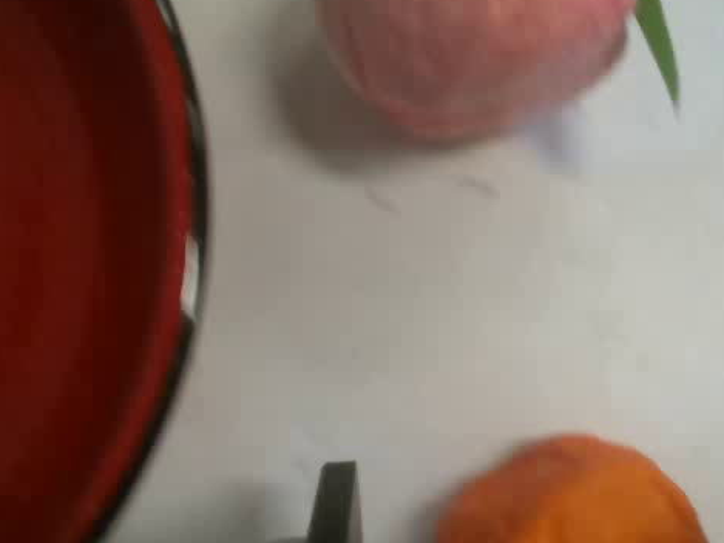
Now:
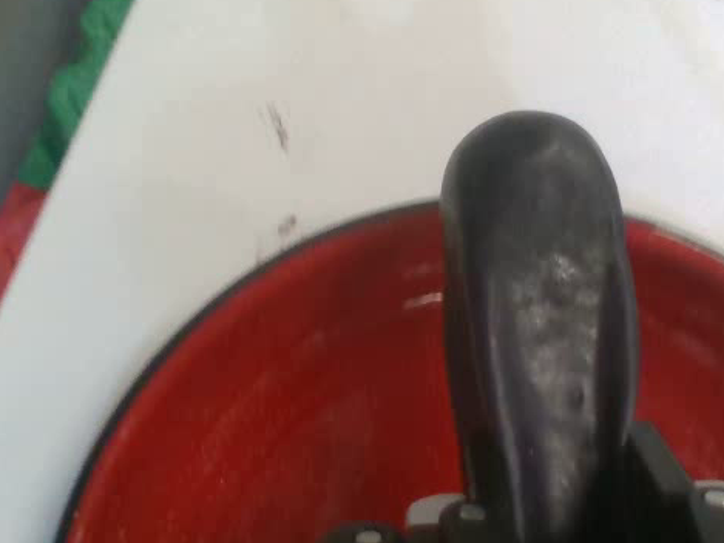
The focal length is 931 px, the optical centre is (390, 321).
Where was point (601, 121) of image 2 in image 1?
out of view
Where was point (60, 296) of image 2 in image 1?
out of view
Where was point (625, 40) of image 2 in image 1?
out of view
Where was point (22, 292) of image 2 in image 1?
out of view
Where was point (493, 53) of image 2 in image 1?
out of view
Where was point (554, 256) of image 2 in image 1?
out of view
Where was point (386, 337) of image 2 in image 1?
out of view
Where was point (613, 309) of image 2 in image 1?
out of view
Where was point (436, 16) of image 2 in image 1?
out of view
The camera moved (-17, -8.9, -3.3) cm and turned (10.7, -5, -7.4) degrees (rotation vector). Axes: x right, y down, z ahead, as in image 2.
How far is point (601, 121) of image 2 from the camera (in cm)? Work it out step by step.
Match in image 1: out of view, so can't triangulate
Depth ≈ 31.1 cm
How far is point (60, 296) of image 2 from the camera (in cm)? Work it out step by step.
Match in image 1: out of view, so can't triangulate
Depth ≈ 28.5 cm
